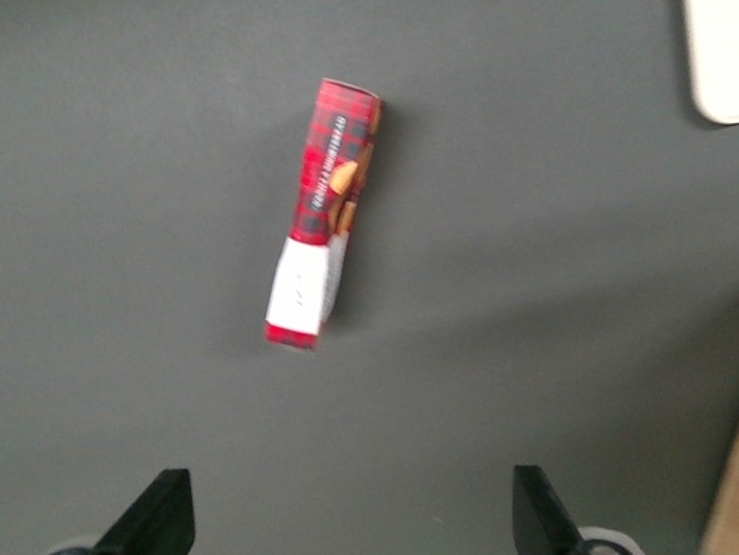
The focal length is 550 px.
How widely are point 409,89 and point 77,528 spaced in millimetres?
597

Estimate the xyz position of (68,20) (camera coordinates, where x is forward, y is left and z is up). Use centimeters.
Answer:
(49.2, 26.2, 22.3)

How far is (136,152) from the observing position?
0.517 metres

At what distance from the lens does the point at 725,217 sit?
50.4 centimetres

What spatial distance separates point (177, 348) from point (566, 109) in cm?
44.0

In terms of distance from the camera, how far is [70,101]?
508 mm

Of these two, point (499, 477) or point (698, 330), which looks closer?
point (698, 330)

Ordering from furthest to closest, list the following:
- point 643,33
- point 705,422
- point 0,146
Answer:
point 705,422, point 0,146, point 643,33

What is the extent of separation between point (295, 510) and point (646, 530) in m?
0.392

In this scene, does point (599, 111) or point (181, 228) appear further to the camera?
point (181, 228)

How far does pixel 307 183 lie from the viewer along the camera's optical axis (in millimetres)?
413

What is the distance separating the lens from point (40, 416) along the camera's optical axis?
0.589 meters

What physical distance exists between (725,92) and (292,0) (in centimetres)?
38.7

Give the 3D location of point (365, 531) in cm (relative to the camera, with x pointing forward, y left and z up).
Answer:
(60.6, 0.4, -28.5)

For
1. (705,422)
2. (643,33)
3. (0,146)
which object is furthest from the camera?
(705,422)

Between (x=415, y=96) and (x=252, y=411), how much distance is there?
1.158 ft

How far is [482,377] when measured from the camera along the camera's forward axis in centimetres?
55.5

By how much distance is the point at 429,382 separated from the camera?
0.559 meters

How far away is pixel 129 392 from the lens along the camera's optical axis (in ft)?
1.894

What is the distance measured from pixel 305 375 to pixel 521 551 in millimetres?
443

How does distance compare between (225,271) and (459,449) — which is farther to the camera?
(459,449)

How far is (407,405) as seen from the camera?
56.6 centimetres

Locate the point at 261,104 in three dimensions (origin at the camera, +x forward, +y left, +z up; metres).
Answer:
(0.501, 0.097, 0.156)
